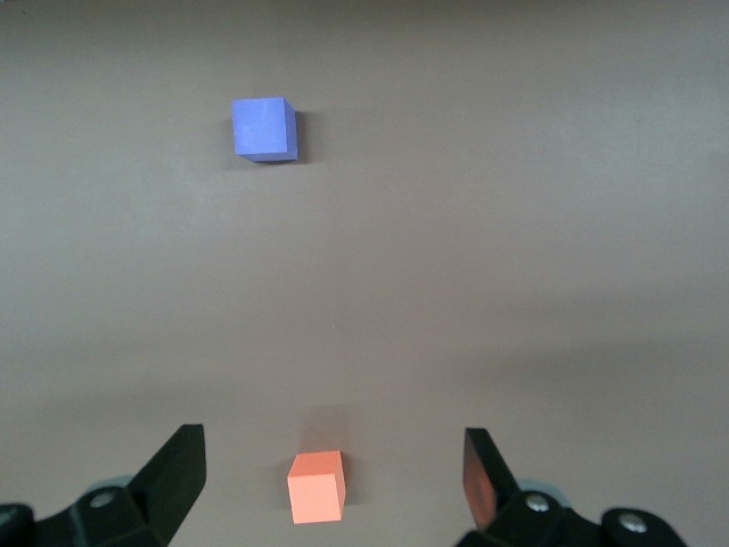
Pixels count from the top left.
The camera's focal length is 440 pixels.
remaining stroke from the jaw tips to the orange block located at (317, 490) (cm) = 35.9
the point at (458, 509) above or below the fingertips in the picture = below
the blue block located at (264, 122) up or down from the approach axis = up
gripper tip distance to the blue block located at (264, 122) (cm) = 41.7
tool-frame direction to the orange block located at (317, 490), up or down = down
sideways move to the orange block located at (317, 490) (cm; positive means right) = -4.9
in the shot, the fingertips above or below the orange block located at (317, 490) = above
